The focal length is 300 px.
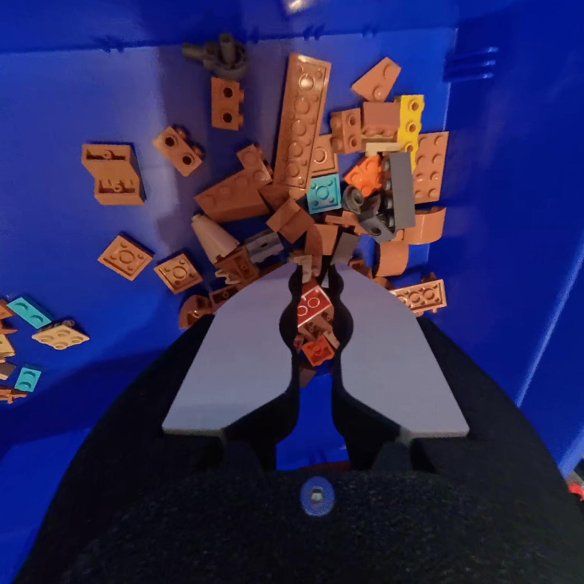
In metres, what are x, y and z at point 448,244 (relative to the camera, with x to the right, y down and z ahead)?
(0.082, -0.025, 0.150)

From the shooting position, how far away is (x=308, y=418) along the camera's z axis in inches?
7.30

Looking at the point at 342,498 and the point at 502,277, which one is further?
the point at 502,277

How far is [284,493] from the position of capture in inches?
1.99

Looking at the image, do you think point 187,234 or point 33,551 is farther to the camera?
point 187,234

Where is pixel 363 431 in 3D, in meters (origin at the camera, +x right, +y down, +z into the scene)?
(0.017, 0.033, 0.070)

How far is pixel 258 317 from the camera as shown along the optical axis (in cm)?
9.5

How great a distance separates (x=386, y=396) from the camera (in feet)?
0.227

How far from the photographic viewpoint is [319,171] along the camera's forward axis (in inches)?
5.31

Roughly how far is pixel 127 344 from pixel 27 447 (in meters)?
0.095

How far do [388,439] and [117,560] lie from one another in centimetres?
5.0

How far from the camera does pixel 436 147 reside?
0.136 metres

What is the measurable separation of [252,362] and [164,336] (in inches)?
4.31

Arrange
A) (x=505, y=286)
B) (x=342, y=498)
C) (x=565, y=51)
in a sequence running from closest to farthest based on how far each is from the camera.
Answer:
(x=342, y=498), (x=565, y=51), (x=505, y=286)

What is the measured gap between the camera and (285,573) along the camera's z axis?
4.2 cm

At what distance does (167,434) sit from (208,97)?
117 millimetres

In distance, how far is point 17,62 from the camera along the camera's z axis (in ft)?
0.352

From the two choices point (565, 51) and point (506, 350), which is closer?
point (565, 51)

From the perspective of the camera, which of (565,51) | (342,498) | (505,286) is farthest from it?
(505,286)

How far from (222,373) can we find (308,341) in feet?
0.362

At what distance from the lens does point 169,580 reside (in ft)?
0.141

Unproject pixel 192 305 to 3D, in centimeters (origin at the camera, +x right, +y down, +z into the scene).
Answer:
(-4.9, 0.6, 15.5)

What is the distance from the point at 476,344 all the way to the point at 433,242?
2.28 inches
